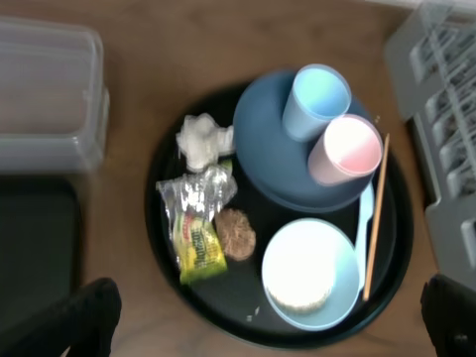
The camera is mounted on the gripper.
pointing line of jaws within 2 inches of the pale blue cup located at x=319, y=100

No

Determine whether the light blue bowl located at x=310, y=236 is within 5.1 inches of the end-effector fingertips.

No

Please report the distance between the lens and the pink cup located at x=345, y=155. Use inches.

About 16.0 inches.

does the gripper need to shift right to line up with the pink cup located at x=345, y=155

Yes

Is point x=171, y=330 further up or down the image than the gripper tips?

Down.

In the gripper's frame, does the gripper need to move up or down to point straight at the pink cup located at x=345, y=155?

Down.

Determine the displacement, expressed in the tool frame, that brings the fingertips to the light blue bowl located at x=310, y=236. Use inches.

Right 1.9 inches / down 6.6 inches / forward 10.1 inches.

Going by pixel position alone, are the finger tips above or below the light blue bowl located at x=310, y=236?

Below.

